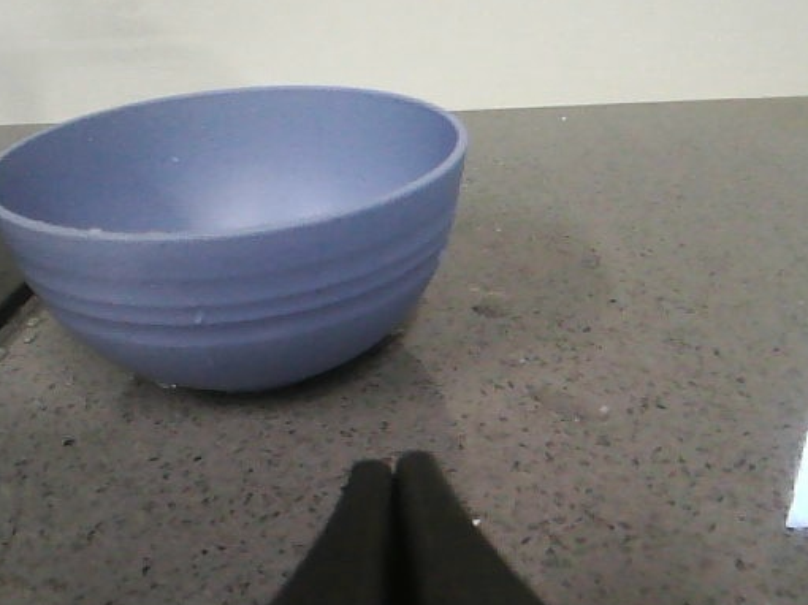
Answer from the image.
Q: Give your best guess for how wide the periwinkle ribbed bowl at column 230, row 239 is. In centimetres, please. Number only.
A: 12.1
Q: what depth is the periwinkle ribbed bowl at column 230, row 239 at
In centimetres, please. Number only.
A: 18.3
